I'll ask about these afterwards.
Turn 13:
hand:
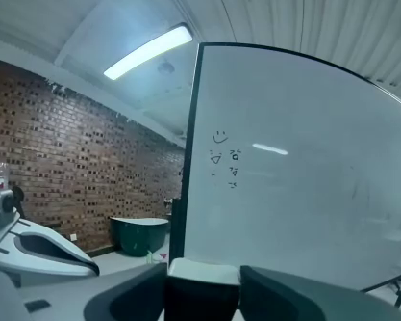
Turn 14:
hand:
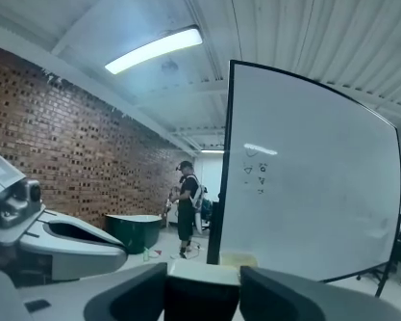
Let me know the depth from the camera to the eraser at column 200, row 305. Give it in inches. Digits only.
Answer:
2.6
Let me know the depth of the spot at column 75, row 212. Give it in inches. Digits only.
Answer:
63.2
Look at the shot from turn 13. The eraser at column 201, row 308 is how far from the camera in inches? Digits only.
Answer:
2.6
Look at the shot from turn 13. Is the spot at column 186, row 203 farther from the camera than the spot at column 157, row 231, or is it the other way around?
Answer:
spot at column 157, row 231
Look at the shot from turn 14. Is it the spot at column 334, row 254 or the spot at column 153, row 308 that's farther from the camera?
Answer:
spot at column 334, row 254
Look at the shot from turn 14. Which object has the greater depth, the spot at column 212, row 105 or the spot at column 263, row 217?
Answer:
spot at column 212, row 105
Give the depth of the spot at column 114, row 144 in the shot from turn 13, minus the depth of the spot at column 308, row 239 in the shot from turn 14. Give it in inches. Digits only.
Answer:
77.8
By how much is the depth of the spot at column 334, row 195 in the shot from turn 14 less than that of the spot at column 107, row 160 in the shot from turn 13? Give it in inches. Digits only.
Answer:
70.0
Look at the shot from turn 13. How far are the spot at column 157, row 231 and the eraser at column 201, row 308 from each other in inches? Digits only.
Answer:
106.2
